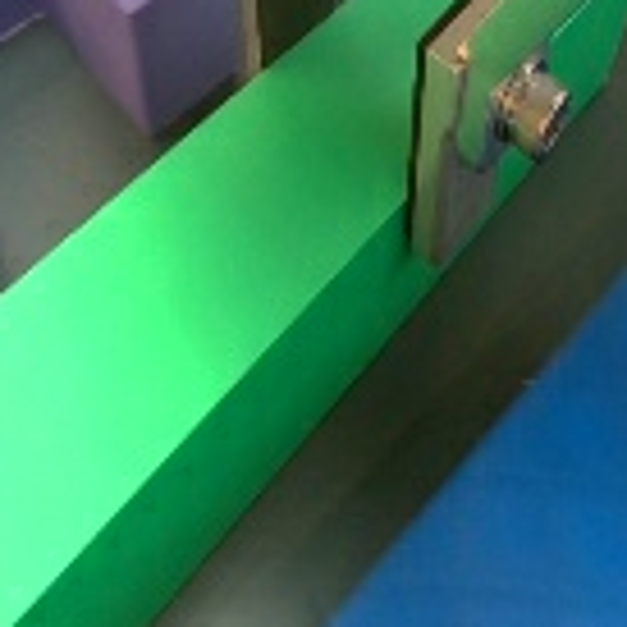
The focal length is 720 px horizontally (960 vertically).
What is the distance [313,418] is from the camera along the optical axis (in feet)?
0.503

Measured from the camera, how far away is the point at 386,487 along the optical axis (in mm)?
146

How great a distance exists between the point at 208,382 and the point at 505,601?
0.178 feet

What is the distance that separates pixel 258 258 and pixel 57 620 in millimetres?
57

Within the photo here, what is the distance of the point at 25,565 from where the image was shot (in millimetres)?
108

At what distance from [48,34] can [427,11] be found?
4.29 inches

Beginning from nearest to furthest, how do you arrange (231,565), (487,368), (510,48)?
(510,48) → (231,565) → (487,368)

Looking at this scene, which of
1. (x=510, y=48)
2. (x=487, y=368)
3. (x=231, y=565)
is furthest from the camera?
(x=487, y=368)

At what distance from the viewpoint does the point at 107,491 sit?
113 millimetres

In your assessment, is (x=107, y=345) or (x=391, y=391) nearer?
(x=107, y=345)

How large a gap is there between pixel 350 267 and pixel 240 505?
4.1 cm

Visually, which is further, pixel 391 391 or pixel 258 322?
pixel 391 391

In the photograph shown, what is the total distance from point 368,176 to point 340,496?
0.049m

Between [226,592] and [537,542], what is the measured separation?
61mm

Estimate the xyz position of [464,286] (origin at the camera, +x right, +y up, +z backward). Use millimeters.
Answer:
(36, 5, -169)

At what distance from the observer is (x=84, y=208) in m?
0.176

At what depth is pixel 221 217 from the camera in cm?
13.8

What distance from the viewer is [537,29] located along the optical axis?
121 mm

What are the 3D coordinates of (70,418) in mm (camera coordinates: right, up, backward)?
(-40, -13, -118)

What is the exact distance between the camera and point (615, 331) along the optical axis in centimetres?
12.0

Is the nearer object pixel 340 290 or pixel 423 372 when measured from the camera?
pixel 340 290

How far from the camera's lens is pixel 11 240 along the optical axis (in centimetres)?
17.1

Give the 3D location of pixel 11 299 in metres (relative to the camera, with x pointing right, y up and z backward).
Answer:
(-0.054, 0.002, -0.127)
